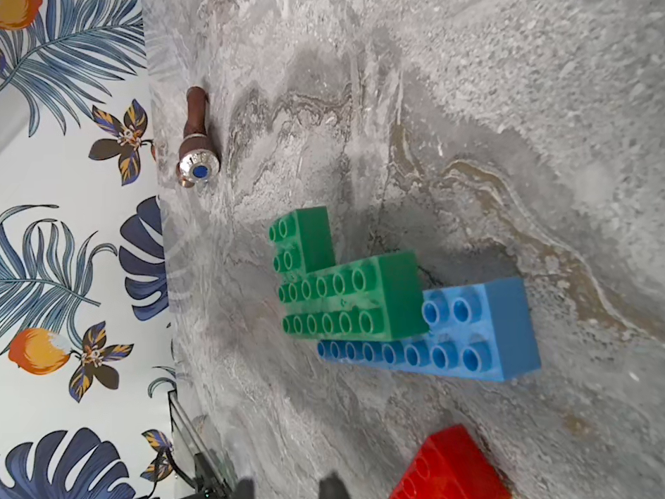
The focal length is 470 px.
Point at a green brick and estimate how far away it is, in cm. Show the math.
Pixel: (301, 232)
Endpoints: (295, 211), (306, 273)
Size in the image = √((306 - 295)² + (273 - 211)²) = 63 px
Physical size ≈ 3.1 cm
Depth = focal length × physical size / size in the image = 470 × 3.1 / 63 = 23.1 cm
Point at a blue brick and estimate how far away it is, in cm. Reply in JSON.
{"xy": [479, 344], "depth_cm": 16.4}
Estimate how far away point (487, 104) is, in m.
0.178
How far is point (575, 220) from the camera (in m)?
0.152
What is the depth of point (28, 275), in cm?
77.2
